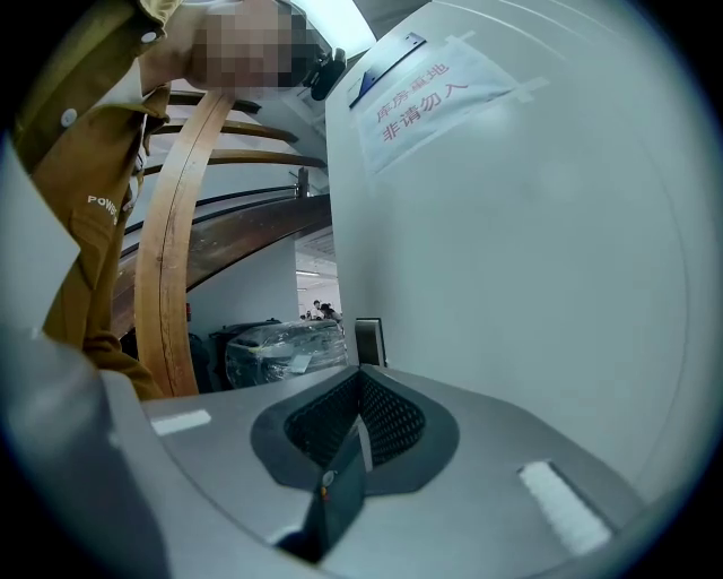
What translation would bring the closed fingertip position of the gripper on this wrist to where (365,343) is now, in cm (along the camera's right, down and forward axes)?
(1.4, 6.6, 23.4)

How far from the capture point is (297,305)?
256.9 cm

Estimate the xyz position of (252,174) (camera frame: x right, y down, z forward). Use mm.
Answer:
(-1551, -1569, 1926)

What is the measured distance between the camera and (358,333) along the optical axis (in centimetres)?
35.7

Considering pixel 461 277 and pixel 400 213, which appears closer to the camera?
pixel 461 277

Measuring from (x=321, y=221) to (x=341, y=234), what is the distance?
97.2cm

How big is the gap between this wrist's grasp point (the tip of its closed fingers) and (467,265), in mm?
188

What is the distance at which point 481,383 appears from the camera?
179 mm

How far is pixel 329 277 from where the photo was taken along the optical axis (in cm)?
373.9

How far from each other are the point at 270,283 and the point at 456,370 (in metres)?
2.448

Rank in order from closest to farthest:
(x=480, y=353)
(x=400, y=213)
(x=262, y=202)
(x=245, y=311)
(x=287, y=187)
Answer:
(x=480, y=353), (x=400, y=213), (x=245, y=311), (x=262, y=202), (x=287, y=187)

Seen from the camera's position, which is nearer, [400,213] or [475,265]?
[475,265]

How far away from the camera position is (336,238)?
0.435 m

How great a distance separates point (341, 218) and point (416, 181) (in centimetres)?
21.8

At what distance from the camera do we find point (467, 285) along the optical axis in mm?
201

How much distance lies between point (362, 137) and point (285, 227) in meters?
0.734

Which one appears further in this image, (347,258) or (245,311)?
(245,311)

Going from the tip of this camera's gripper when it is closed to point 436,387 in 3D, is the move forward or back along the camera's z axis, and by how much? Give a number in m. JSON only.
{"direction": "back", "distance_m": 0.030}

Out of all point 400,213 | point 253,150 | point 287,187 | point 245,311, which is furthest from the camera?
point 287,187

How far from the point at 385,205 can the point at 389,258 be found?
10.3 cm

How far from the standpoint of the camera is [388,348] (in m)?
0.306

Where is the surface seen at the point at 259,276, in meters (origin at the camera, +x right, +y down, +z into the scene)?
(-1.365, -0.119, 2.070)

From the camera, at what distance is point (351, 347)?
38.6 cm

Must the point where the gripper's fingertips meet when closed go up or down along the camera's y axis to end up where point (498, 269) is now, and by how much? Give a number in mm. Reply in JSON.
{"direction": "up", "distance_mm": 72}

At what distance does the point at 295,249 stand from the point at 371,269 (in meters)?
2.791

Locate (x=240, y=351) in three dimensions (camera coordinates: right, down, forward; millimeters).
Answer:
(-646, 348, 761)

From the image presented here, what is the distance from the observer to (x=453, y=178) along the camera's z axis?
0.665 ft
